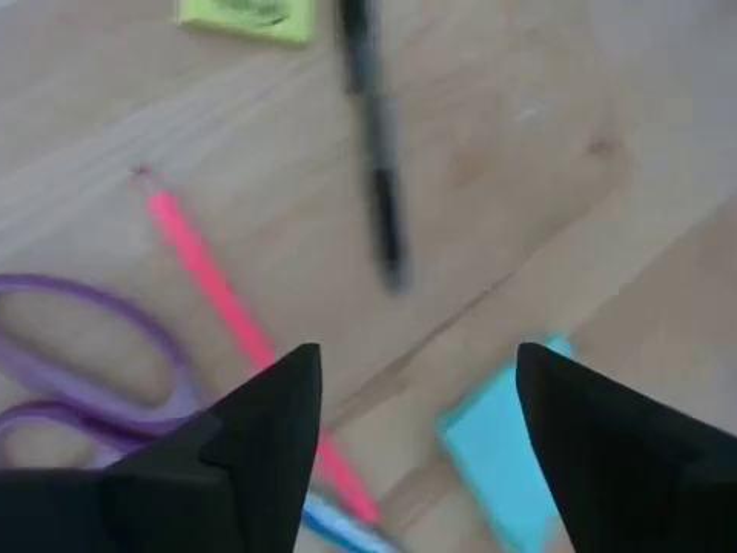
(1) After a horizontal flip of the image, would the scissors at (66, 361) sit on the left side of the black pen at (373, 146)?
(A) no (B) yes
Solution: (A)
(2) Pushing the black pen at (373, 146) over toward the scissors at (66, 361): right or left, camera view?
(A) right (B) left
Solution: (B)
(3) If a scanner read this picture from top to bottom, which of the black pen at (373, 146) or the scissors at (66, 361) would get scanned first?
(A) the scissors (B) the black pen
Solution: (B)
